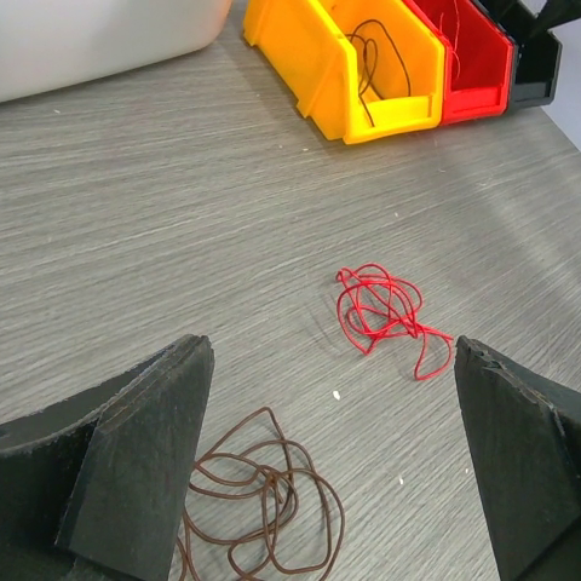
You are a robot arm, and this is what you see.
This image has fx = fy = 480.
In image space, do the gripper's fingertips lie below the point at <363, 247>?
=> yes
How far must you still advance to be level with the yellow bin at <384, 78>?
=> about 359 mm
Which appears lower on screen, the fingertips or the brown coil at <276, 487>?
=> the brown coil at <276, 487>
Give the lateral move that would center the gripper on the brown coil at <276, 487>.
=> left by 30 mm
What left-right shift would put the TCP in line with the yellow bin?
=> right by 45 mm
